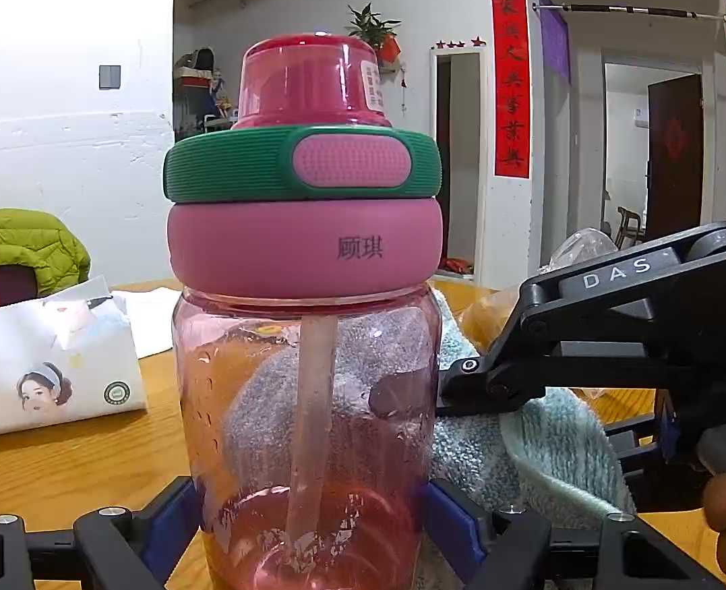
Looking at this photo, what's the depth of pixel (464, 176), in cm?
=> Pixel (464, 176) sits about 289.8cm away.
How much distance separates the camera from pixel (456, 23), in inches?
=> Around 101.2in.
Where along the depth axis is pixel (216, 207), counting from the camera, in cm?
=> 10.0cm.
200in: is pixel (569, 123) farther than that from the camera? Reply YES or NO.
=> NO.
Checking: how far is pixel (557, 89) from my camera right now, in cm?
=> Estimated at 295.3cm.
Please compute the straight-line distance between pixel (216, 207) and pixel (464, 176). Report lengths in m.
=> Straight line: 2.952m.
